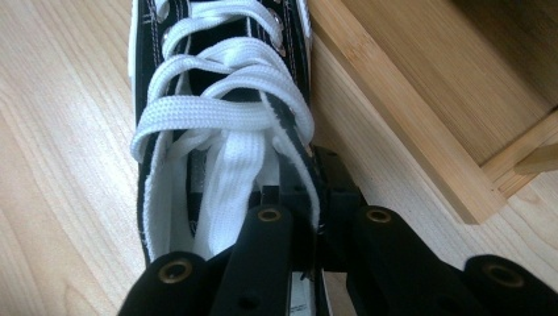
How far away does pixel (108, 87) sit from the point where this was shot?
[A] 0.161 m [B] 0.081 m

A

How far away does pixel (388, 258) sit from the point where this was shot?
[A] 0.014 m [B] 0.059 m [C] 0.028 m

B

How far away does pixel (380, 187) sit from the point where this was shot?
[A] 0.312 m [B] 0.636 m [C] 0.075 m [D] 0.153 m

D

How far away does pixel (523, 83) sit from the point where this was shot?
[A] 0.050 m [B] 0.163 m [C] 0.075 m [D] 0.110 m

B

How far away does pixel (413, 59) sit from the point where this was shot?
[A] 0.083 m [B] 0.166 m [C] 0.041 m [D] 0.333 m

B

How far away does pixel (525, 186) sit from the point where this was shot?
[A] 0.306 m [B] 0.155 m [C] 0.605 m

B

